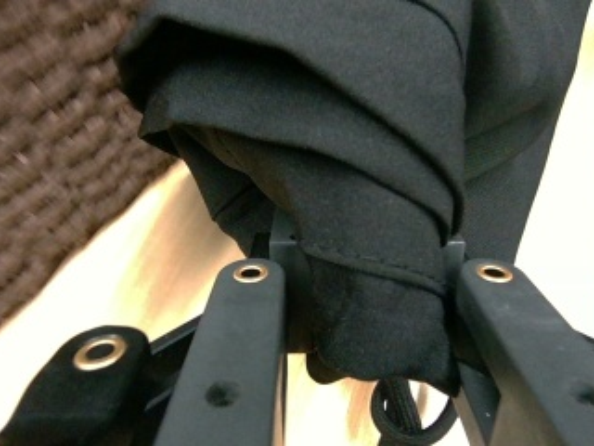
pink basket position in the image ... Not in this picture
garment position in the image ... (338, 140)
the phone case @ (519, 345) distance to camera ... No phone case visible
